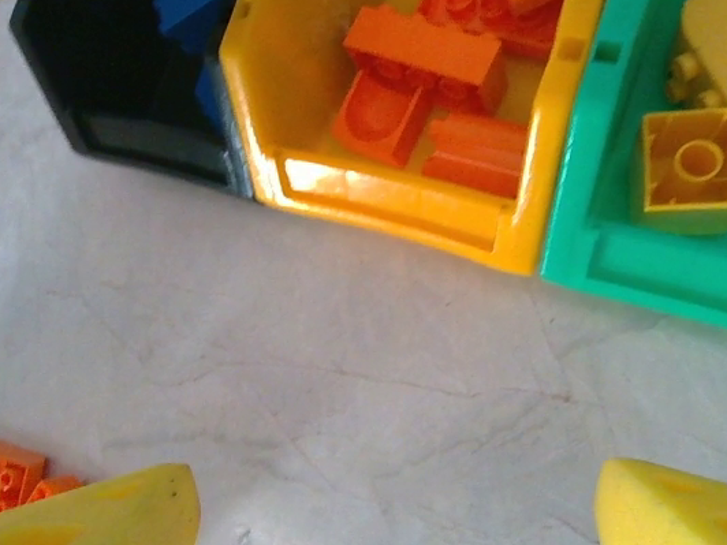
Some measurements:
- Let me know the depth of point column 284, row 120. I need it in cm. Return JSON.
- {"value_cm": 21.8}
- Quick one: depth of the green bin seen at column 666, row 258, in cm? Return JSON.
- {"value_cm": 16.1}
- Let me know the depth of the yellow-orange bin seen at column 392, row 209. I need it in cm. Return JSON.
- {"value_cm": 20.5}
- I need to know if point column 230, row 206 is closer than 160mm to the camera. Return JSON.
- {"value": false}
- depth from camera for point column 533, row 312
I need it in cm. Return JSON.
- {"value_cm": 21.5}
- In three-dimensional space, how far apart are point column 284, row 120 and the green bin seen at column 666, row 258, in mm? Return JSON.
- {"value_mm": 148}
